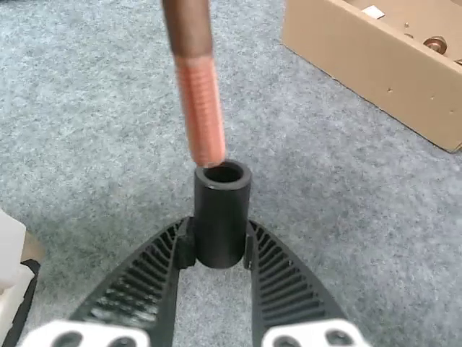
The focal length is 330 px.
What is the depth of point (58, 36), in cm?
33.1
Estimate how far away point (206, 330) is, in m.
0.207
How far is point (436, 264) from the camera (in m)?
0.224
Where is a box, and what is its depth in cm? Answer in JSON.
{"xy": [366, 52], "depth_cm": 26.0}
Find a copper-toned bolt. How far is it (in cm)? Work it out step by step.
Position in the image: (437, 43)
Edge pixels: (428, 38), (446, 47)
Apparent size = √((446 − 428)² + (47 − 38)²) = 20 px
Real size ≈ 1.8 cm
Distance from the camera = focal length × real size / apparent size = 330 × 1.8 / 20 = 29.7 cm
